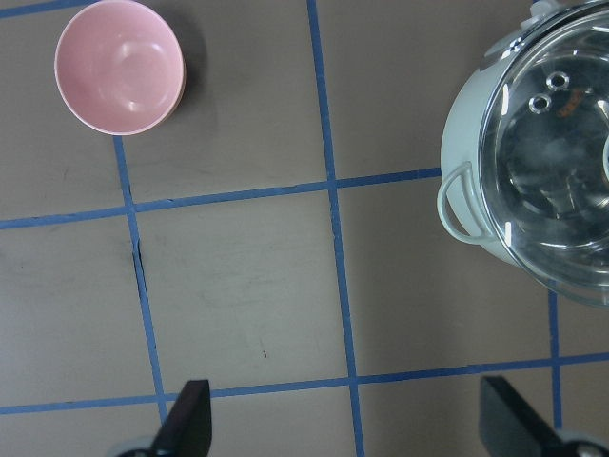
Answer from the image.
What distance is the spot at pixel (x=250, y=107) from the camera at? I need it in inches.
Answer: 19.6 in
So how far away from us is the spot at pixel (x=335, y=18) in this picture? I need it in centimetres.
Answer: 48.2 cm
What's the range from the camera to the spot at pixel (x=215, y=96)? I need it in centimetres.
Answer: 49.9 cm
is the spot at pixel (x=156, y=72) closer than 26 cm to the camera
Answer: nope
